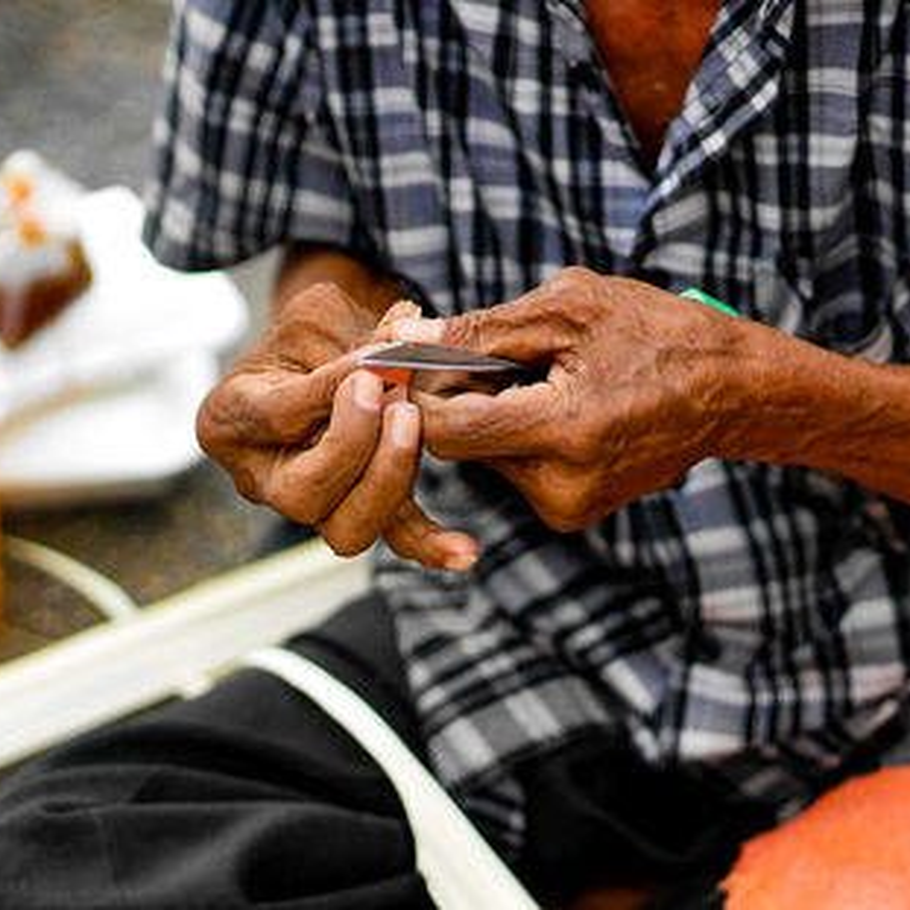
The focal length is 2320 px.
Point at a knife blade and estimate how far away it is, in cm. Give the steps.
Pixel: (437, 361)
Opposite edges: (358, 358), (539, 373)
Apparent size = √((539 − 358)² + (373 − 358)²) = 182 px
Actual size ≈ 6.8 cm
Distance = focal length × actual size / apparent size = 2320 × 6.8 / 182 = 86.7 cm
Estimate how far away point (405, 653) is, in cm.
114.3
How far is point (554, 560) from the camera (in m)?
1.12
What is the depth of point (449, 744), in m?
1.11
